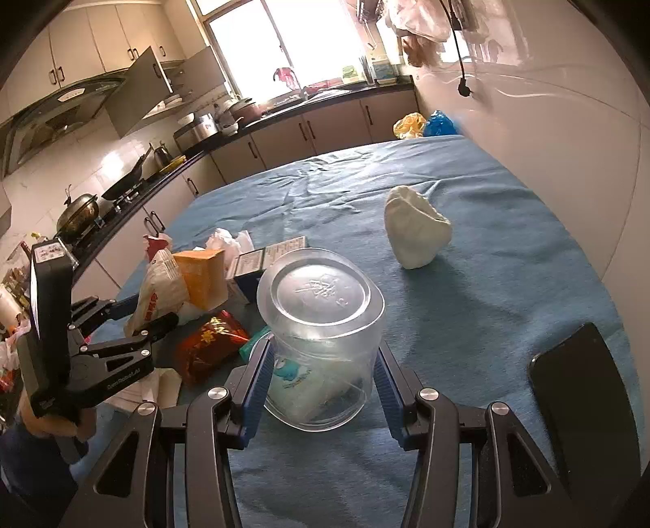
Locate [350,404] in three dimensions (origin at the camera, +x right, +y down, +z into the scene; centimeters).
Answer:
(1.8, 7.5, 13.6)

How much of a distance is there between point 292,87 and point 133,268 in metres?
1.643

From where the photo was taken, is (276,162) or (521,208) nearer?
(521,208)

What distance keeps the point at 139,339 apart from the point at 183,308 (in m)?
0.059

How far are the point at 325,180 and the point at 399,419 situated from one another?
0.394m

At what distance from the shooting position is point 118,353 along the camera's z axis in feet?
0.503

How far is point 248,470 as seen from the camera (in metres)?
0.121

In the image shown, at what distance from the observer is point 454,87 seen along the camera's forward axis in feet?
1.798

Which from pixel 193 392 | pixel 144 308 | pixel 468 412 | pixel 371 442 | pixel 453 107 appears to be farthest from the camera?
pixel 453 107

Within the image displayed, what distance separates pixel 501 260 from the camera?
0.178 meters

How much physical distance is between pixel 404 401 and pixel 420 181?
31.5 cm

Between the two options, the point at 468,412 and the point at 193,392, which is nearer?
the point at 468,412

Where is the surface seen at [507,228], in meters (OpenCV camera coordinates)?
(0.192, -0.053, 0.199)

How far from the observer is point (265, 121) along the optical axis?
135.3 centimetres

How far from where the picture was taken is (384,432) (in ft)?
0.398

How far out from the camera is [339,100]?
1.206 meters

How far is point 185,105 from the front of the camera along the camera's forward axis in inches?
65.40

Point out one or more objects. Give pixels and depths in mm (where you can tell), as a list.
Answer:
- white crumpled wad (414, 227): 182 mm
- blue tablecloth (488, 304): 155 mm
- black phone (581, 398)
- clear plastic cup (321, 325)
